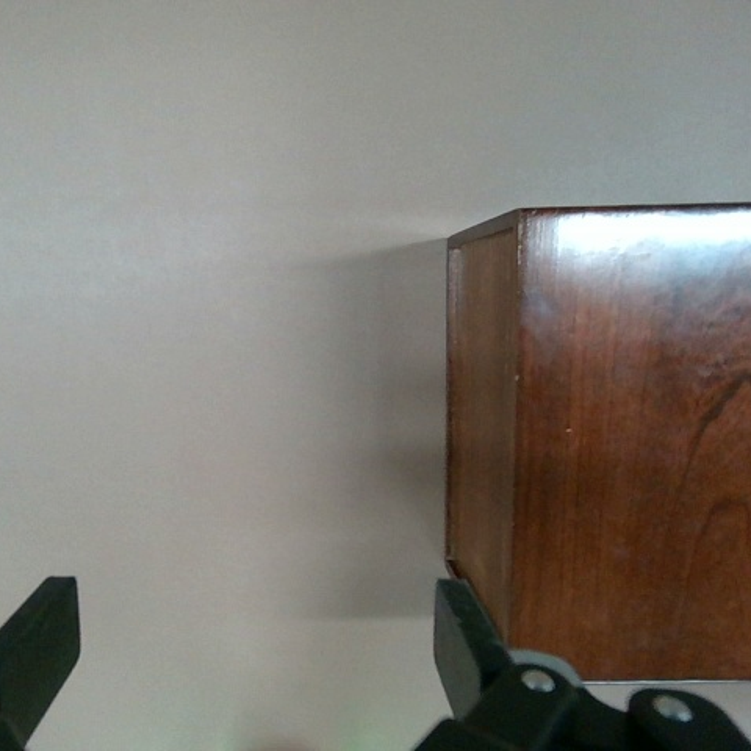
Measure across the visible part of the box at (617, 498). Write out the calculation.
Real size: about 33.7 cm
Opposite edges: (617, 208), (617, 678)
Size in pixels = 678 - 208 = 470 px
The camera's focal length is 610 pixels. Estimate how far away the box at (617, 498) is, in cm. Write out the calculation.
Depth = focal length * real size / size in pixels = 610 * 33.7 / 470 = 43.7 cm
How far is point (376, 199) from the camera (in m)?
0.605
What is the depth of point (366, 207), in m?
0.607
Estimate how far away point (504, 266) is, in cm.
43.7
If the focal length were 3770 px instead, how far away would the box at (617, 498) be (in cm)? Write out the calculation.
Depth = focal length * real size / size in pixels = 3770 * 33.7 / 470 = 270.3 cm
